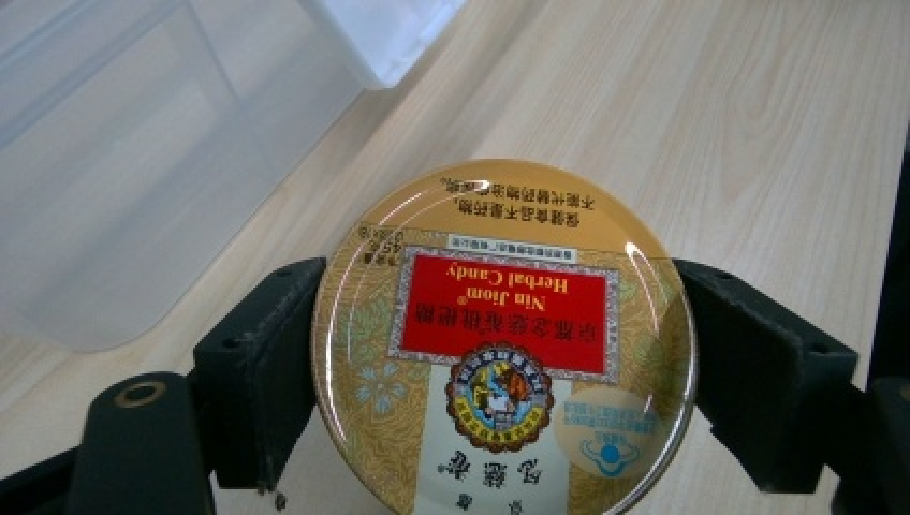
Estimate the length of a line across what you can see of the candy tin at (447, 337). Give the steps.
Real size ≈ 6.3 cm
Edges: (314, 337), (694, 337)
Apparent size = 694 − 314 = 380 px
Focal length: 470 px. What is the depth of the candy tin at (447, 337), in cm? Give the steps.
Depth = focal length × real size / apparent size = 470 × 6.3 / 380 = 7.8 cm
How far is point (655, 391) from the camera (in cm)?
7.5
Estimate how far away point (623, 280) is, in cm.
8.0
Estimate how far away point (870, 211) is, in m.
0.209
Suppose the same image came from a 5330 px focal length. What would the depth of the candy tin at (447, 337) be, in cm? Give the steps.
Depth = focal length × real size / apparent size = 5330 × 6.3 / 380 = 88.4 cm
